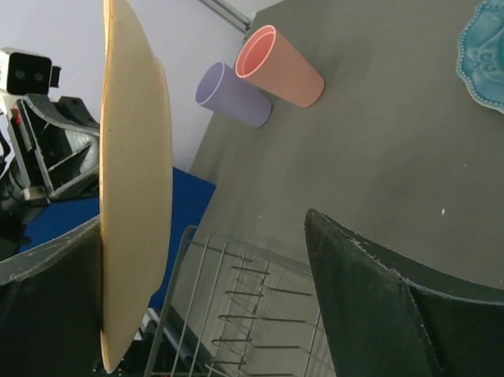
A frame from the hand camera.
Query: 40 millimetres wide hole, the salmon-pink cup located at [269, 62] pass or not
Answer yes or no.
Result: no
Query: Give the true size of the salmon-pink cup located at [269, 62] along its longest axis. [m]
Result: 0.144 metres
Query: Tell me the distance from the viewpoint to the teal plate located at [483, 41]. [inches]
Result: 14.3 inches
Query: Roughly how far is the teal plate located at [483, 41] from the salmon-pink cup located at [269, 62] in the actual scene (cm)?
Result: 24.7 centimetres
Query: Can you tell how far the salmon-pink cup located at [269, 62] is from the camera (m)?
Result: 0.495 metres
